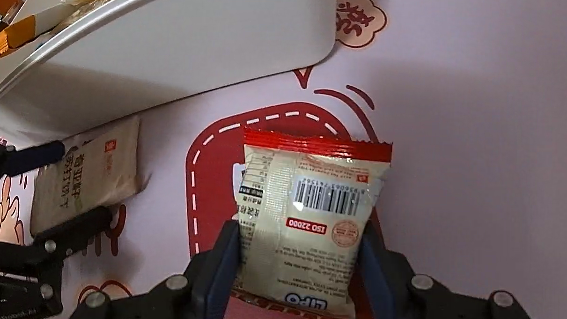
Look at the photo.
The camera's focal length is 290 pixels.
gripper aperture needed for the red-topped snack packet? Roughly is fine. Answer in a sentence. A grasp on the red-topped snack packet requires a jaw opening of about 5 centimeters.
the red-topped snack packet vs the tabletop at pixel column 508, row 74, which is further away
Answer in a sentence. Comparing how far the red-topped snack packet and the tabletop are from the camera, the farther is the tabletop.
